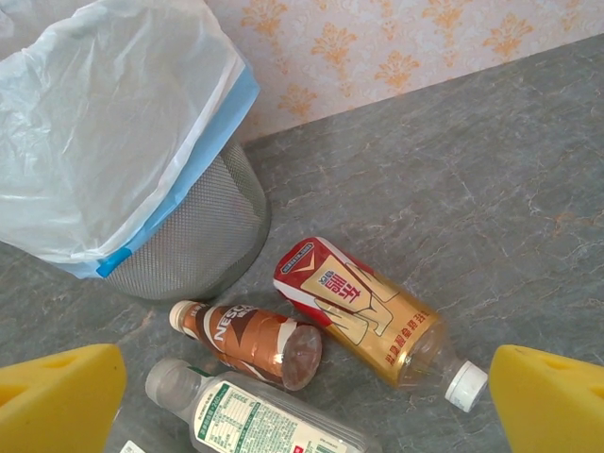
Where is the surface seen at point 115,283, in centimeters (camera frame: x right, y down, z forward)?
(-18.7, 5.9, 36.0)

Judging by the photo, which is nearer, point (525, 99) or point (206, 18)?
point (206, 18)

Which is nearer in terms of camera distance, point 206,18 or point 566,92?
point 206,18

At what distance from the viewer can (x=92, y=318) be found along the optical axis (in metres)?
0.45

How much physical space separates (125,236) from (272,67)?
320 mm

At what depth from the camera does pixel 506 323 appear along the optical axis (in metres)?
0.30

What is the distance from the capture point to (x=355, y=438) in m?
0.23

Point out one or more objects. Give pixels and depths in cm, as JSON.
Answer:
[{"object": "red-and-gold bottle", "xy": [368, 312], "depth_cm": 27.5}, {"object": "brown bottle", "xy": [247, 338], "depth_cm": 29.7}, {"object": "white-green bottle", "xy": [256, 426], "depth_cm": 25.2}]

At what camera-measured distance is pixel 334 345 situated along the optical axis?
0.34 m

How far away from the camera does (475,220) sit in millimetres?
365

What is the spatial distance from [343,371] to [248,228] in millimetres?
177

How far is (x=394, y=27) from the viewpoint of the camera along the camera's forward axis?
1.505ft

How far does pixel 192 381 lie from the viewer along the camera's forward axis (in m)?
0.31

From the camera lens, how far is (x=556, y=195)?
1.159 feet

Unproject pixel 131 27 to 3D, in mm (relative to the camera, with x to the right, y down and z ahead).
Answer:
(-108, -121, 227)

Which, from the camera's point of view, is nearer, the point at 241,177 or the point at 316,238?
the point at 316,238

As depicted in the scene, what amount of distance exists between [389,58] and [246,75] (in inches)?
9.81

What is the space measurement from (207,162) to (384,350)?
0.659 ft
